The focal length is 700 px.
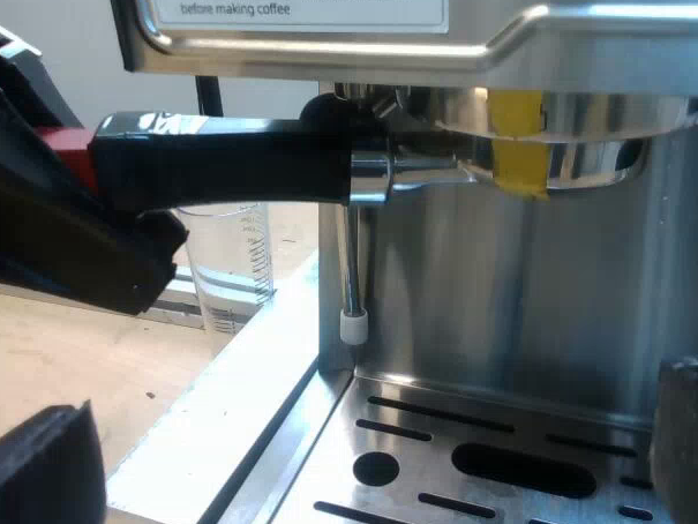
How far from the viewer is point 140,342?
473 mm

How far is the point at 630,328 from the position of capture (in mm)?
280

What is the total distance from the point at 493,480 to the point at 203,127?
175 mm

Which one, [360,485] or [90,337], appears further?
[90,337]

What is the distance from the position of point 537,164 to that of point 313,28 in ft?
0.247

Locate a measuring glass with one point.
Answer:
(237, 267)

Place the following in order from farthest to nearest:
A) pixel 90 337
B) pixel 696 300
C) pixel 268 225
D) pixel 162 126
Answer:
pixel 90 337
pixel 268 225
pixel 696 300
pixel 162 126

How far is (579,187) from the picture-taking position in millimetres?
201

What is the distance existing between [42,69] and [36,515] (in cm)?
17.9

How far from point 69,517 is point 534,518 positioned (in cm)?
20.7

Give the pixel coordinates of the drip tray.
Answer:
(505, 444)

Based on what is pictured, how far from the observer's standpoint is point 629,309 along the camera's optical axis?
276mm

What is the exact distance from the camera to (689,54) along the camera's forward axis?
13.1 cm

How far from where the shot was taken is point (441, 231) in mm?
292

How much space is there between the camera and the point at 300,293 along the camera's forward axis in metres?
0.418

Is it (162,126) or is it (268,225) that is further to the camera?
(268,225)

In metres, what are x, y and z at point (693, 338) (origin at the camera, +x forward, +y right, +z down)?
(0.272, 0.134, 0.030)

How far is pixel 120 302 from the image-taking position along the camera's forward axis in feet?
0.684

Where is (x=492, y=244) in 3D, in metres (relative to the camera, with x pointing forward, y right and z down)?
(0.286, 0.058, -0.007)

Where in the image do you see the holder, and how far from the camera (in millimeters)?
[241, 158], 200 millimeters
